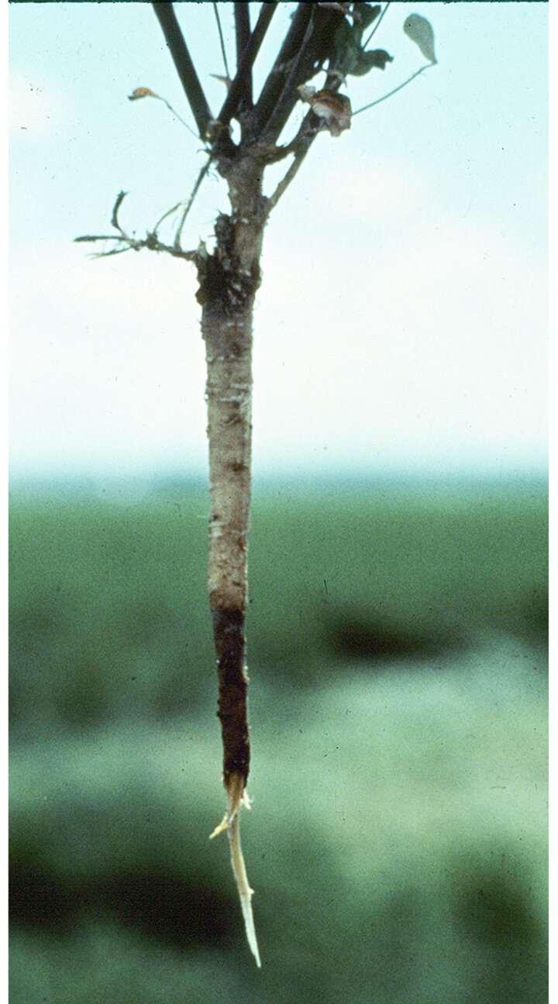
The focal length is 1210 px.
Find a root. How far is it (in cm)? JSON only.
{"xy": [238, 855], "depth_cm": 32.7}
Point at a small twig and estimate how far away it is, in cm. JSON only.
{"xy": [133, 241], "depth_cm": 31.1}
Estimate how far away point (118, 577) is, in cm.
37.1
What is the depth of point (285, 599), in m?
0.406
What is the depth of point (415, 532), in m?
0.423
